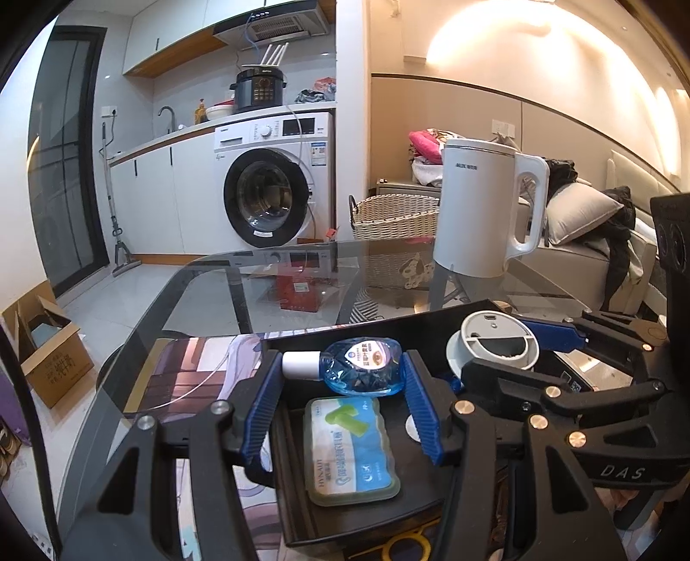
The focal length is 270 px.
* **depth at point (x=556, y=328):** 0.124 meters.
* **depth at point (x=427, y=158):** 1.226 meters.
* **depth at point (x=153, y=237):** 1.512 meters.
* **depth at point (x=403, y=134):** 1.445 meters.
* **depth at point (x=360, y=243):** 0.559 meters.
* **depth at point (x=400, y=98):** 1.343 meters.
